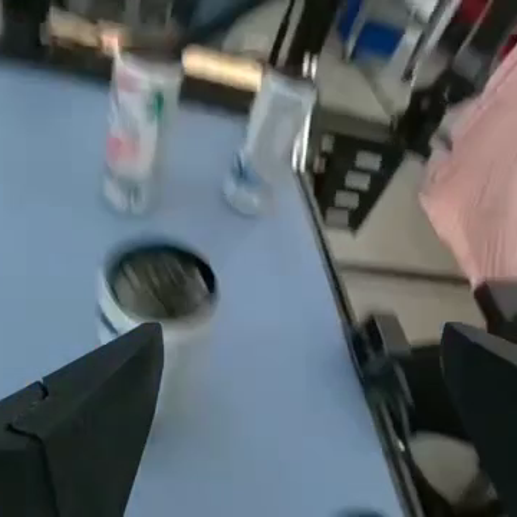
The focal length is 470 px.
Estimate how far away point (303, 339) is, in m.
0.455
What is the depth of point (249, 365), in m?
0.409
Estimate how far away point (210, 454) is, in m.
0.337
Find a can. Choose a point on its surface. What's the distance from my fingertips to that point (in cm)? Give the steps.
Where the fingertips would meet: at (302, 344), depth ≈ 11.0 cm
Can: at (148, 66), depth ≈ 38.4 cm
Ahead = object depth - fingertip depth = 38.4 - 11.0 = 27.4 cm
Right of the fingertips ≈ -10.2 cm
Down from the fingertips ≈ -18.2 cm
Straight-line distance = √(ahead² + right² + down²) = √(27.4² + (-10.2)² + (-18.2)²) = 34.4 cm
